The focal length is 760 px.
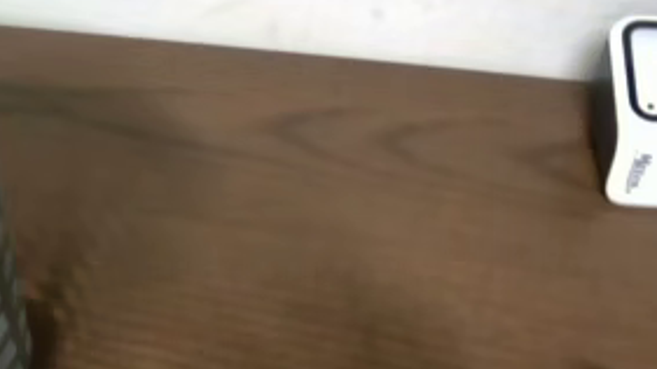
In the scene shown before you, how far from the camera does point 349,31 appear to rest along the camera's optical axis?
2.143 feet

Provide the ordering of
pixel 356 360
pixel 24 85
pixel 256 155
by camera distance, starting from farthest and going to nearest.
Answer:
1. pixel 24 85
2. pixel 256 155
3. pixel 356 360

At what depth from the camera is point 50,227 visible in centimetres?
52.0

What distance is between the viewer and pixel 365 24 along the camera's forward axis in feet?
2.118

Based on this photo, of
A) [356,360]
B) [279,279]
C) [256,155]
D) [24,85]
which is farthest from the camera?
[24,85]

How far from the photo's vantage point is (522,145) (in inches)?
23.47

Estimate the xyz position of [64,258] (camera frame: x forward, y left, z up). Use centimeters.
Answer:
(50.1, 17.9, -5.0)

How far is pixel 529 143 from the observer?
0.599m

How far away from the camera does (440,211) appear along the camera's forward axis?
21.51 inches

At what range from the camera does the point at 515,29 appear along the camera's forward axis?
2.071 feet

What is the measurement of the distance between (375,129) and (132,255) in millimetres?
215

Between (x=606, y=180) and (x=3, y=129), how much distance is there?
1.498ft

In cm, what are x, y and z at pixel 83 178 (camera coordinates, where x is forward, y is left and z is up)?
(55.4, 18.2, 0.4)

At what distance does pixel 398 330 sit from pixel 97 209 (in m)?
0.230

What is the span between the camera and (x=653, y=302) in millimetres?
498

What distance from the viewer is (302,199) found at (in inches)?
21.59

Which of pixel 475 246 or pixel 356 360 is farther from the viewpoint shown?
pixel 475 246

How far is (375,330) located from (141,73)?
1.029ft

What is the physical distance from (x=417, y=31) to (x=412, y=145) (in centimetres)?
11.1

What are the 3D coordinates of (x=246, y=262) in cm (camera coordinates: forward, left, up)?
(50.7, 5.6, -5.3)

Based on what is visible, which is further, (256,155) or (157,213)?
(256,155)

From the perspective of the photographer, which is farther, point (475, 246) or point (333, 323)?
point (475, 246)

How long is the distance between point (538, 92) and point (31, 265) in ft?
1.376
